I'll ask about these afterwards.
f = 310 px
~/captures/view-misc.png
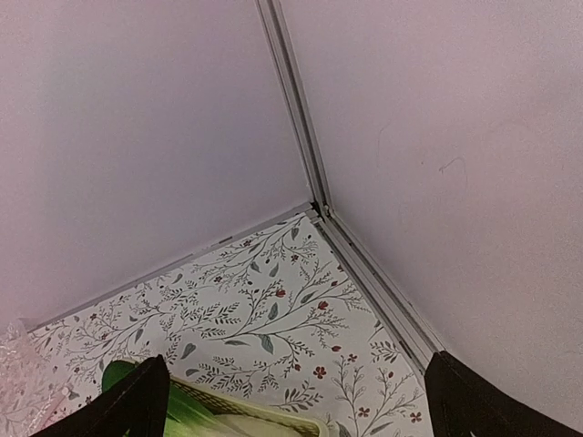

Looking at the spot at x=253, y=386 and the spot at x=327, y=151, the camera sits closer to the spot at x=253, y=386.
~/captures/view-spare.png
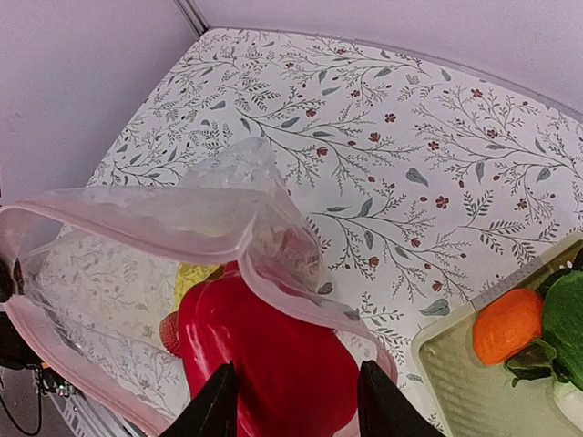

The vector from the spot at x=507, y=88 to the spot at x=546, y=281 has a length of 31 cm.
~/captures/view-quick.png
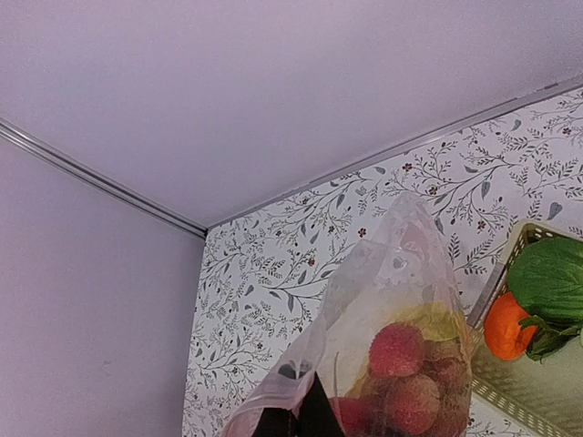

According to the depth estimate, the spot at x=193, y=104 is 52 cm from the camera.
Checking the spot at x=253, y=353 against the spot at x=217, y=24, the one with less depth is the spot at x=217, y=24.
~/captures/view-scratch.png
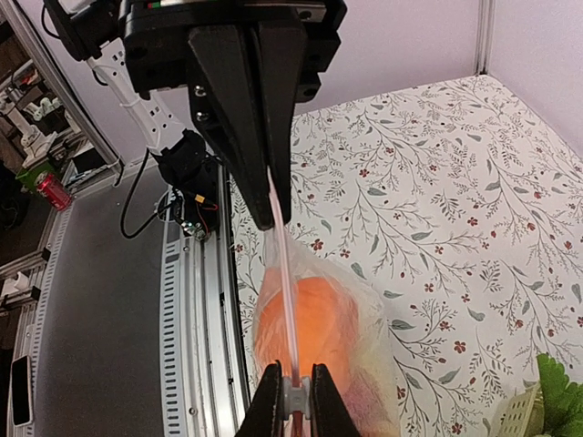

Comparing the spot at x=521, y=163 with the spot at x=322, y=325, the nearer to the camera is the spot at x=322, y=325.
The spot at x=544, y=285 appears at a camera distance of 34 cm.
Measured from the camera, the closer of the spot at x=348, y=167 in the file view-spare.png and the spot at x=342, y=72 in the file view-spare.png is the spot at x=348, y=167 in the file view-spare.png.
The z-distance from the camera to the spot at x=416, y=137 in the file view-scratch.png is 56 cm.
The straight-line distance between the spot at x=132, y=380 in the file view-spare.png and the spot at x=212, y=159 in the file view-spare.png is 36 cm.
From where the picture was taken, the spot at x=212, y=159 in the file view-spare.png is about 46 cm away.
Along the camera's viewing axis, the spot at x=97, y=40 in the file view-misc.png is 36 cm out.
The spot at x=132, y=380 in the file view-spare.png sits 37 cm from the camera.
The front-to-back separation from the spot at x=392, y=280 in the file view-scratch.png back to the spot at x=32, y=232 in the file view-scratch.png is 178 cm.
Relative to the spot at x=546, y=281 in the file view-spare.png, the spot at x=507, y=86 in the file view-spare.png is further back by 15 cm.
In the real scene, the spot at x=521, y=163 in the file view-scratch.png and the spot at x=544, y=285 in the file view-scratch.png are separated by 25 cm, point to point.
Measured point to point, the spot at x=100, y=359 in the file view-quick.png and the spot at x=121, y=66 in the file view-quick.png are 64 cm apart.
